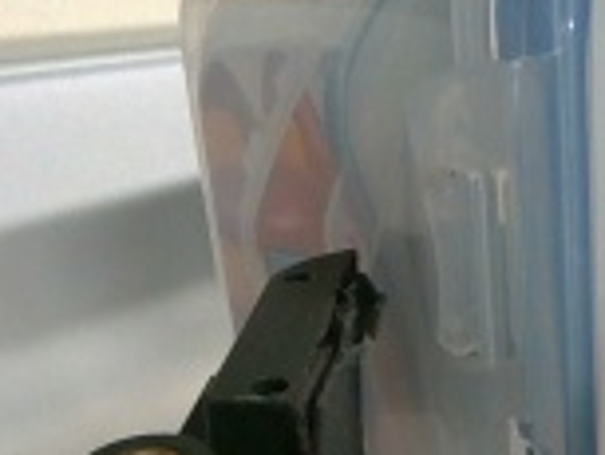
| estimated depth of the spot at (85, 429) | 0.201m |
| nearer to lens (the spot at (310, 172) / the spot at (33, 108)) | the spot at (310, 172) |
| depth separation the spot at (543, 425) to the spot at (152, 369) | 0.124m |
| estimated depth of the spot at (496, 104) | 0.089m |
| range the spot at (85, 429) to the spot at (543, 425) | 0.134m |
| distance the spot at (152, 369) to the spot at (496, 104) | 0.147m |
